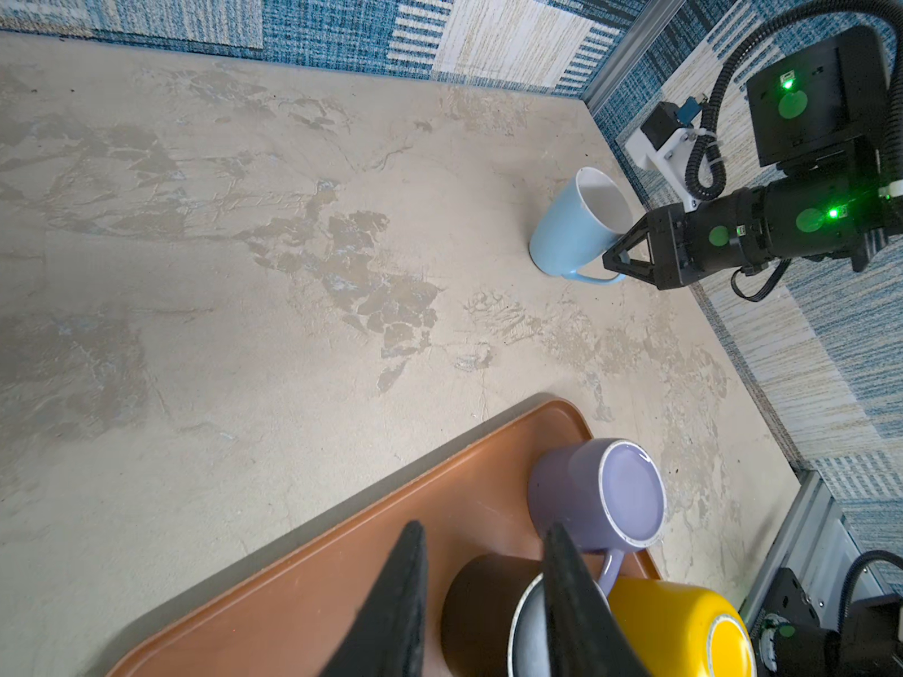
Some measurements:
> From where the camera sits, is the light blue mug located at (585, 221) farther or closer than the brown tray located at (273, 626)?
farther
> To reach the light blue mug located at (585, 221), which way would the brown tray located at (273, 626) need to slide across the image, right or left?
right
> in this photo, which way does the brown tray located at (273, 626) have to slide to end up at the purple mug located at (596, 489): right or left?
right
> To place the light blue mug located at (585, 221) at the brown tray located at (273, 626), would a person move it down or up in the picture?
down
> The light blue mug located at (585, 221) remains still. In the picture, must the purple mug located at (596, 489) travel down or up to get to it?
up
